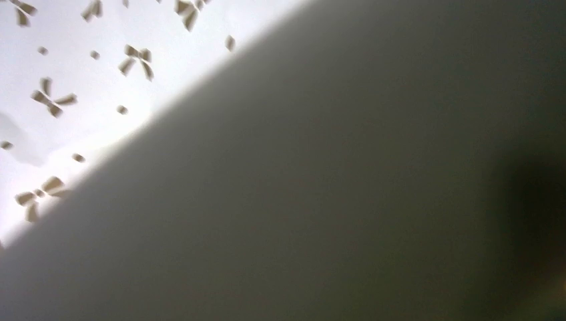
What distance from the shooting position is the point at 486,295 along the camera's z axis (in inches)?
1.22

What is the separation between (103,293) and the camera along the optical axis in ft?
0.102

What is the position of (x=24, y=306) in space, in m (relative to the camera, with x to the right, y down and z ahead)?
(-0.028, 0.015, 0.030)

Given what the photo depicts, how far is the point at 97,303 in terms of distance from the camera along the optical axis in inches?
1.20

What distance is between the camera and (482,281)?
0.105ft

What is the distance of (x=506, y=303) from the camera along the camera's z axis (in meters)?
0.030

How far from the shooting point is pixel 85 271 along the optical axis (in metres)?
0.033

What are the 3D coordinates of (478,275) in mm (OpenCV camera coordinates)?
(22, 13, 32)

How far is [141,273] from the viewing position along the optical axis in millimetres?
33

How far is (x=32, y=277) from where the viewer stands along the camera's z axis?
0.106 feet

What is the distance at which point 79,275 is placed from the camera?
32mm

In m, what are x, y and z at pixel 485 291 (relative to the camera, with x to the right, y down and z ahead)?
(0.022, 0.014, 0.031)
